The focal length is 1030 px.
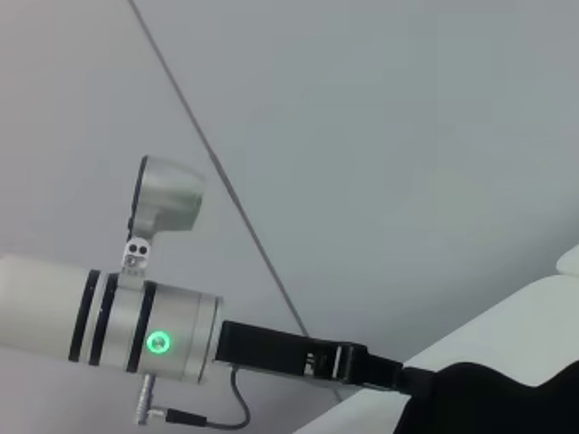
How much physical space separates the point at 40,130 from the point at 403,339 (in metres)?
0.353

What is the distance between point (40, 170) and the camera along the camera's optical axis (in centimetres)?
82.9

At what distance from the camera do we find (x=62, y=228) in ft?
2.751

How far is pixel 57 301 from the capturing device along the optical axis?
593 mm

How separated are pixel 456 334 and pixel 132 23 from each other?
36.3 cm

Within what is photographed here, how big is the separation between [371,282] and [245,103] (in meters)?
0.191

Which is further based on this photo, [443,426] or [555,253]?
[555,253]

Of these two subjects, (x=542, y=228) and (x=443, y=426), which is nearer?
(x=443, y=426)

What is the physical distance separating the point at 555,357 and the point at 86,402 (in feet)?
1.236

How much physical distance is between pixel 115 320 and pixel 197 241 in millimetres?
274

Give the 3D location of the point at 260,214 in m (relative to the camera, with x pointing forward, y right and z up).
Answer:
(0.874, -0.024, 0.002)

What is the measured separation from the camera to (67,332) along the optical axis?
1.945 feet

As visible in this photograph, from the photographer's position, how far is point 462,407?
67.0cm

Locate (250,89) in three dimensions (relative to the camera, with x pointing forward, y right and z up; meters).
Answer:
(0.857, -0.032, 0.105)

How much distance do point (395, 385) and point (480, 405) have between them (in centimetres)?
5.7

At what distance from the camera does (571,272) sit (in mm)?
855

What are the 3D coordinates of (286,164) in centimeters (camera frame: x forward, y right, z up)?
(87.3, -0.3, 4.4)

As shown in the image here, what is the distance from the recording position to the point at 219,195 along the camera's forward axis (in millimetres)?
864

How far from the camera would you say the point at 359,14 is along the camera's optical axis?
2.850 feet

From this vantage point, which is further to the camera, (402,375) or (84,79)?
(84,79)

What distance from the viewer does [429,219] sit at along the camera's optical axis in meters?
0.907
